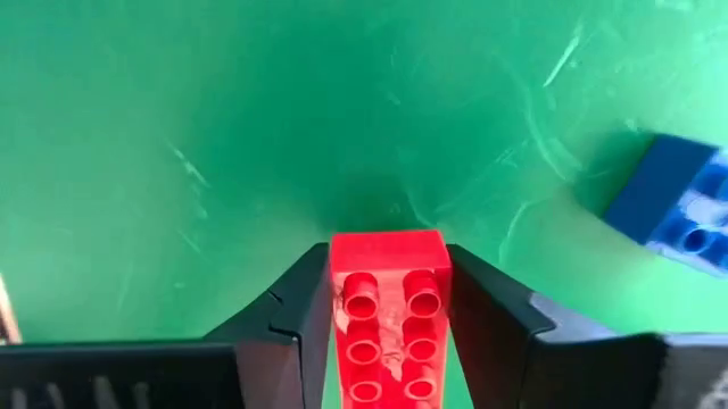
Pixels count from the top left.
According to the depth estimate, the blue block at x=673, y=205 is 3.9 in from the camera.
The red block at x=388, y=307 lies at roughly 3.7 in from the camera.
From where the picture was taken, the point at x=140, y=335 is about 5.2 in away.
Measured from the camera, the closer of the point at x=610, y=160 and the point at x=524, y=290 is the point at x=524, y=290.
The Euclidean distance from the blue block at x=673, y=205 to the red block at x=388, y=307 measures 3.2 in.
